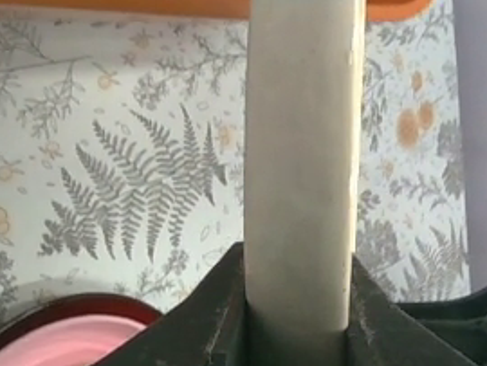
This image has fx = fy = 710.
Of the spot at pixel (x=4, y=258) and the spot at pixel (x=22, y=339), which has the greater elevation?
spot at pixel (x=22, y=339)
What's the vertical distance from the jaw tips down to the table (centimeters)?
28.9
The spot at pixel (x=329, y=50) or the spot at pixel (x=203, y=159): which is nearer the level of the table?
spot at pixel (x=203, y=159)
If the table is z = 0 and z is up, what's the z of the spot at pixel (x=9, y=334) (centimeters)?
3.3
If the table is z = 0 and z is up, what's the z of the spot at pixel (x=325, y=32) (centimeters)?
32.6
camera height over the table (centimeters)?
38.8
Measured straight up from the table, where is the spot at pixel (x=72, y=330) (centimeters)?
3.4
